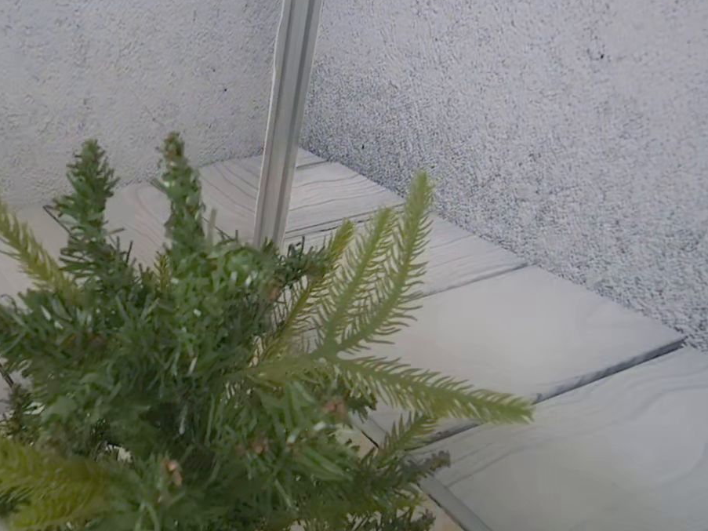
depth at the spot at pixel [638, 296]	19.6in
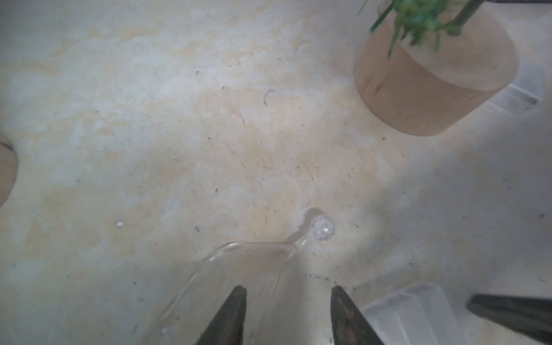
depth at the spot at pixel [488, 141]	7.2in
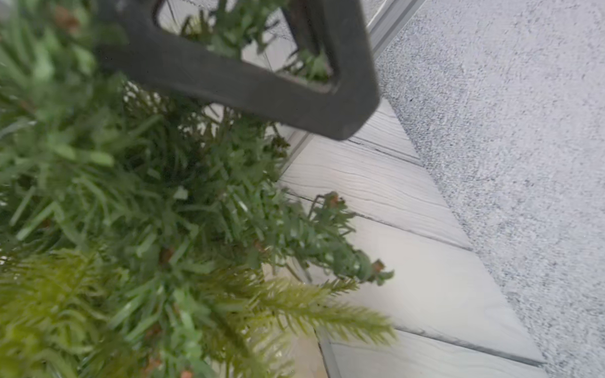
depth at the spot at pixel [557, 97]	16.3in
